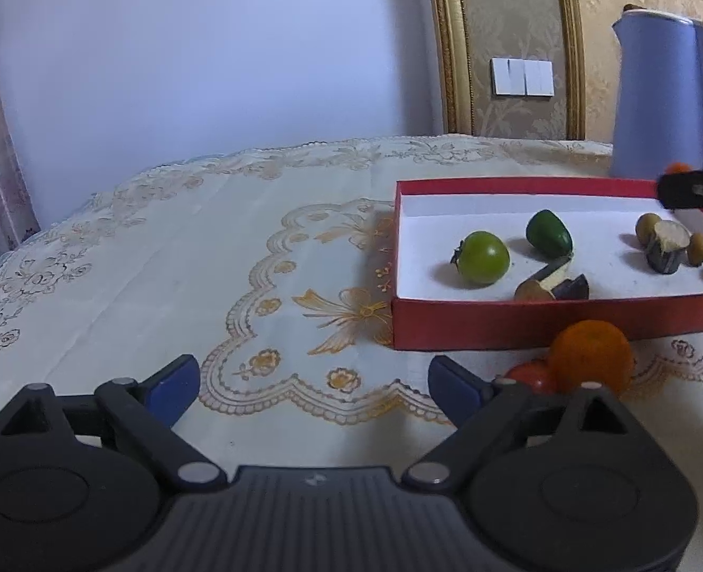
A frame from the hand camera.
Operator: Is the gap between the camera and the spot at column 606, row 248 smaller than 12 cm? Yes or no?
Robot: no
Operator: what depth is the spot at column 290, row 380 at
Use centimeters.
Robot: Roughly 19.9 cm from the viewpoint.
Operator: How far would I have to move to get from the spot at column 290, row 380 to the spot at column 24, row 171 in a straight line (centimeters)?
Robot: Somewhere around 122.2 cm.
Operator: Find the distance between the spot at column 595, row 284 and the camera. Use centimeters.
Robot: Somewhere near 24.1 cm.
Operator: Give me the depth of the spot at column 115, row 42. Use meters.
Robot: Around 0.724 m.
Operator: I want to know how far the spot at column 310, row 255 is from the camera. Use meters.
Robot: Its depth is about 0.315 m.
